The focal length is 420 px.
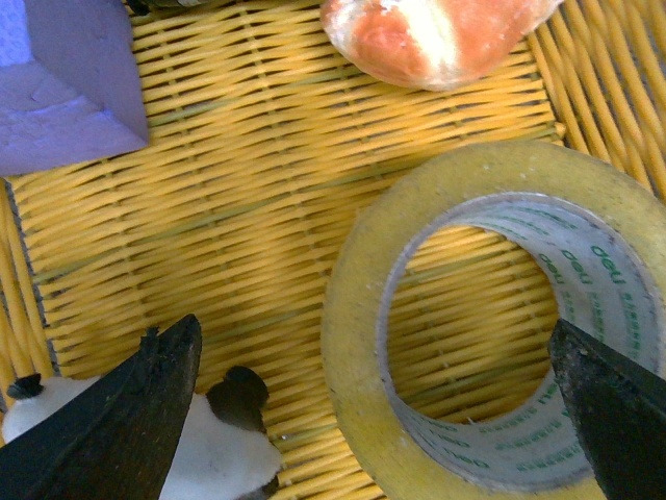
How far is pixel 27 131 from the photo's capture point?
128 mm

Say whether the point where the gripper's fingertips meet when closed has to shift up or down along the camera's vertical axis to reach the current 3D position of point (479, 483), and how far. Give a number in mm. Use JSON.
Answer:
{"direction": "down", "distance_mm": 40}

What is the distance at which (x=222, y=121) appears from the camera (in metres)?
0.164

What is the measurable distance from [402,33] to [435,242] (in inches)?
2.95

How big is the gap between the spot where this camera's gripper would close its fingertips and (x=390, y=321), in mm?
60

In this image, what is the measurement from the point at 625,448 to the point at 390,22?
0.130m

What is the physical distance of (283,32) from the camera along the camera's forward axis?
0.548 ft

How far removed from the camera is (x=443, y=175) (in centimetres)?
11.3

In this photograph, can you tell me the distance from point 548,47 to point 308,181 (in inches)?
4.31

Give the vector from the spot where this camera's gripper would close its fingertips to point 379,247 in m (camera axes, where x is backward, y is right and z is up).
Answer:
(-0.009, 0.002, 0.021)

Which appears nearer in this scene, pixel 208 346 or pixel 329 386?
pixel 329 386

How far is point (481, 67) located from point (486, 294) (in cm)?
8.2

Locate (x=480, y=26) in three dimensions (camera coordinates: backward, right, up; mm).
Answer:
(-130, 47, 72)

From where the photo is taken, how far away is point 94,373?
0.500ft

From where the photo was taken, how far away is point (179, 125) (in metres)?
0.163

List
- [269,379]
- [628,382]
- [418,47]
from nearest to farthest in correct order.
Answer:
[628,382], [418,47], [269,379]

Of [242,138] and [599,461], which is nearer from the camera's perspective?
[599,461]

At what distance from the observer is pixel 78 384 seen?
0.121m

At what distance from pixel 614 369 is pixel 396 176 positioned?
4.19 inches

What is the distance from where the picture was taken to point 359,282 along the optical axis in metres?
0.110

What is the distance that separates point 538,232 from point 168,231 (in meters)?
0.134

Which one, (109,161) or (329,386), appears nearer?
(329,386)

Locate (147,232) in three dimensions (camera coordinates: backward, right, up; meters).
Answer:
(-0.158, -0.071, 0.009)

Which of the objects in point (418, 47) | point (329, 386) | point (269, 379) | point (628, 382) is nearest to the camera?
point (628, 382)

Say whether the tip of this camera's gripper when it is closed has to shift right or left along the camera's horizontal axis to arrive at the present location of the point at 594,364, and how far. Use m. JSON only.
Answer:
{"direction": "right", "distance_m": 0.044}

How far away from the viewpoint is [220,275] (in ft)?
0.518

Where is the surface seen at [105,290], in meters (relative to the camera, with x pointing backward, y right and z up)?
(-0.155, -0.085, -0.013)
